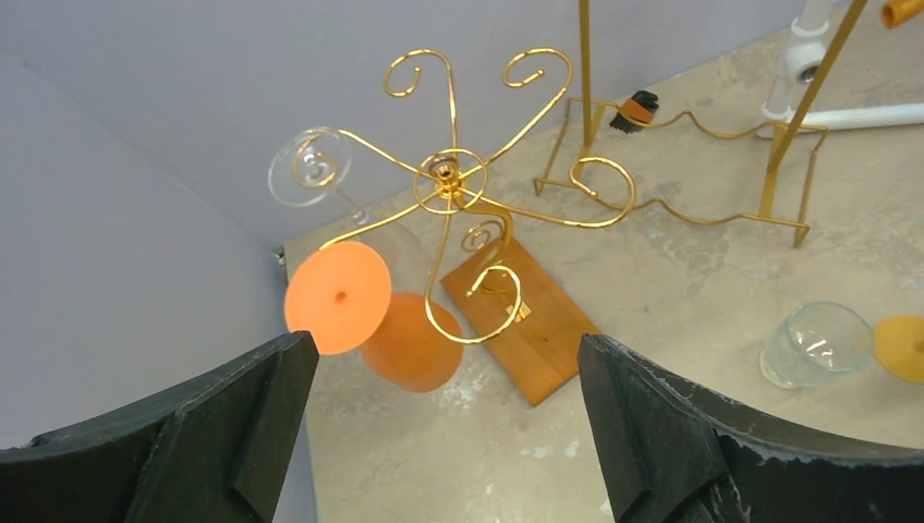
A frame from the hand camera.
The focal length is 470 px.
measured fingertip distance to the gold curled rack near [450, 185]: 21.3 cm
